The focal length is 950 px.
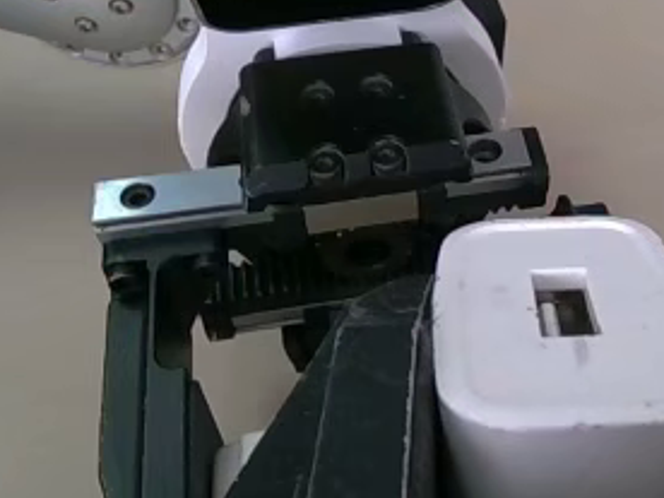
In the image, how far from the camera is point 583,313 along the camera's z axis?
3.06 inches

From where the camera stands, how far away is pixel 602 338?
73 mm

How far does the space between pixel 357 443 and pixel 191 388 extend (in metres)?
0.074

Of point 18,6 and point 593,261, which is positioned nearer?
point 593,261

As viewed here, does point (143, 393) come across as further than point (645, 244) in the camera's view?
Yes

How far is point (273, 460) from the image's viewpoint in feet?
0.215

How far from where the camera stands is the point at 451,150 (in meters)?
0.147

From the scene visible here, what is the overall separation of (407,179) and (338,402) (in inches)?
3.12

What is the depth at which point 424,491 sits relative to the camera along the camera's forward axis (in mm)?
63

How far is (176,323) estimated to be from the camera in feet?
0.484

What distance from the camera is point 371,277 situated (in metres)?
0.161

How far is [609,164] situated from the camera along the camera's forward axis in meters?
0.259

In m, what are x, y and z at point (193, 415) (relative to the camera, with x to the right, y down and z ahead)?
(-0.018, 0.022, 0.133)

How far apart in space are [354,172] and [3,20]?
12.3 cm

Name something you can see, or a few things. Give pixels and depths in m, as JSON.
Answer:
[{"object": "white charger", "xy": [578, 451], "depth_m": 0.066}]

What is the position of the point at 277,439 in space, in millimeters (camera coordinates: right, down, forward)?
(-3, 13, 68)

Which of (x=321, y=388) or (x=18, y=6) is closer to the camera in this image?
(x=321, y=388)
